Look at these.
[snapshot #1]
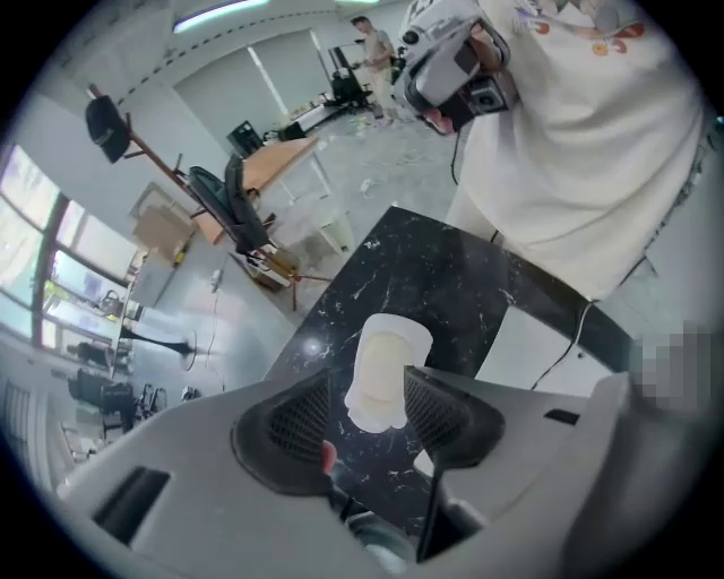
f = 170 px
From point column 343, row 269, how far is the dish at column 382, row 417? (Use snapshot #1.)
approx. 25.8cm

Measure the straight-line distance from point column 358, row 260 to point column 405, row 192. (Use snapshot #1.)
approx. 148.9cm

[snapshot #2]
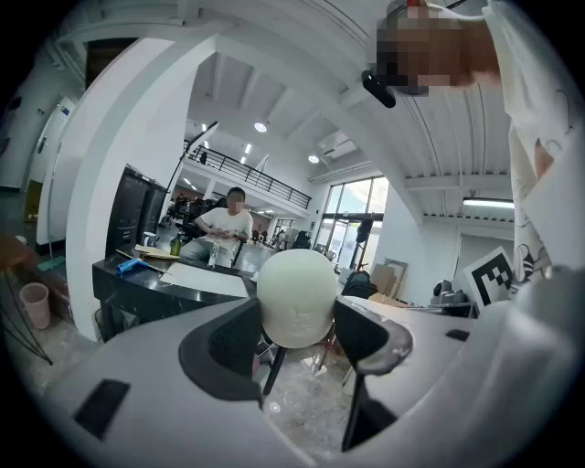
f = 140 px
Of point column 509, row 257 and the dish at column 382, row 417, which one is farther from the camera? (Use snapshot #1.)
point column 509, row 257

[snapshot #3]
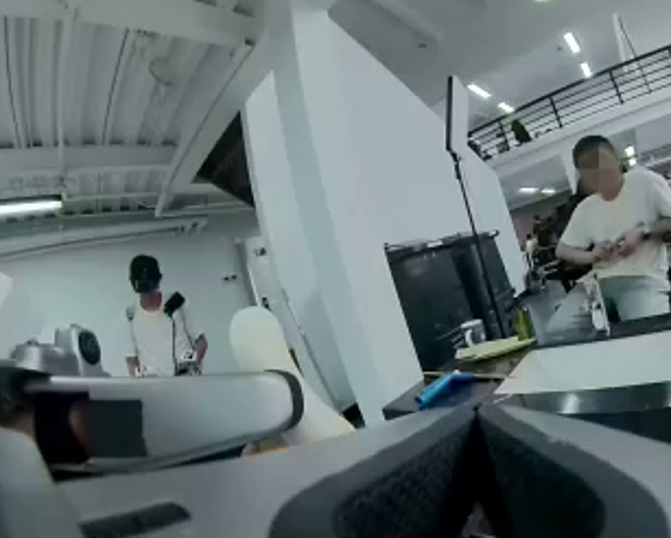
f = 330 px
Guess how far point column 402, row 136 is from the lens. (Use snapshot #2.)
approx. 133.3cm

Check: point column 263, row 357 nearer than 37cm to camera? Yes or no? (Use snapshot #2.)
no

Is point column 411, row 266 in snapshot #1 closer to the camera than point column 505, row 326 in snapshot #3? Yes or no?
yes

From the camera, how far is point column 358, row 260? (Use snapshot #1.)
approx. 33.3cm

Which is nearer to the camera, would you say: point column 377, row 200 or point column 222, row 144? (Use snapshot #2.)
point column 377, row 200

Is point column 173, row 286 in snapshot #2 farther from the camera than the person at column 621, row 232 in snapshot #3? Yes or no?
no

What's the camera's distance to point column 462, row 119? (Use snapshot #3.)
approx. 154.5cm

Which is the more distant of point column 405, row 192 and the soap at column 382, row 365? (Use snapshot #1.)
point column 405, row 192

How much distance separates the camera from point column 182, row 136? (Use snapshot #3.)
approx. 277.9cm

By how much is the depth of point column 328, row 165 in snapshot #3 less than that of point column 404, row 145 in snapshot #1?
41.7cm

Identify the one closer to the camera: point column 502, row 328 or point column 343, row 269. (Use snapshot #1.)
point column 502, row 328

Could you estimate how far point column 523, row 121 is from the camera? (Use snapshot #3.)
approx. 602.3cm

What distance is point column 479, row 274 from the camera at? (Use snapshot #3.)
approx. 235.1cm

